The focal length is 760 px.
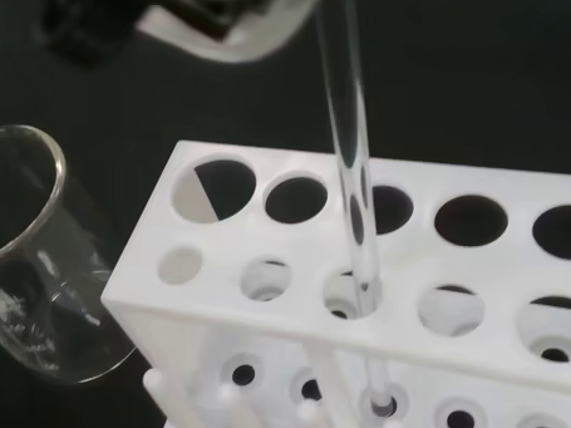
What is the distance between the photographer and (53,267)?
27.8cm

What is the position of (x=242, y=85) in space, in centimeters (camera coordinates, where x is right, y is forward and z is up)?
(-2.4, 43.1, 7.2)

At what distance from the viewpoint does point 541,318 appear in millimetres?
301

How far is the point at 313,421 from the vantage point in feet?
0.75

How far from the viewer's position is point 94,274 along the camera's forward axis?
0.30m

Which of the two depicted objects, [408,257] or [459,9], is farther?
[459,9]

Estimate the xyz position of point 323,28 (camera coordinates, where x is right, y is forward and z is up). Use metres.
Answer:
(0.008, 0.158, 0.038)

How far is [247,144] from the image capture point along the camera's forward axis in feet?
1.32

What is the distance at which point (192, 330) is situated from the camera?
0.28 metres

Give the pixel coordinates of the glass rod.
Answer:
[348, 138]

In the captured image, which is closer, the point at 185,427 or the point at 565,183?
the point at 565,183

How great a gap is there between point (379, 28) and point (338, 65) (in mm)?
283

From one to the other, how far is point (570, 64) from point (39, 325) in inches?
11.02

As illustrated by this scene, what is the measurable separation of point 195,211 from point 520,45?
20.9 centimetres

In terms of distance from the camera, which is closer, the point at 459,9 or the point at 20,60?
the point at 459,9

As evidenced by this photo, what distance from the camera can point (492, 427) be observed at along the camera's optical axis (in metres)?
0.28

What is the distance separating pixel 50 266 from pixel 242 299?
8.3cm

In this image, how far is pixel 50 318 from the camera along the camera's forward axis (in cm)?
29.4
